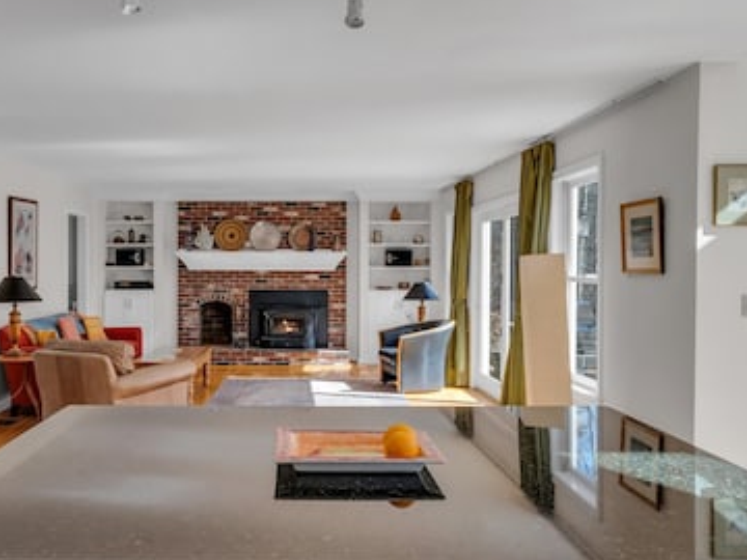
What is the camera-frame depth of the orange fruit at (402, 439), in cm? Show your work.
Opposite edges: (382, 442), (420, 442)
Physical span across the view ≈ 8.8 cm
Span in the image = 420 − 382 = 38 px
Focal length ≈ 730 px
Distance = focal length × physical span ÷ span in the image = 730 × 8.8 ÷ 38 = 169.1 cm
